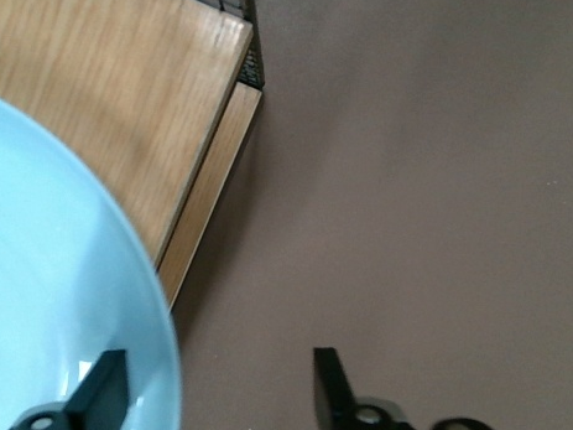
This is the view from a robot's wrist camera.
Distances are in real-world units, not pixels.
Quick check: how far is the point at (526, 394) from the point at (323, 151)? -> 20.8 cm.
Distance of the point at (517, 174) from camera < 40 cm? Return a boolean. -> True
Please compute the straight-line distance between the point at (332, 279) and the point at (557, 268). -> 14.3 cm.
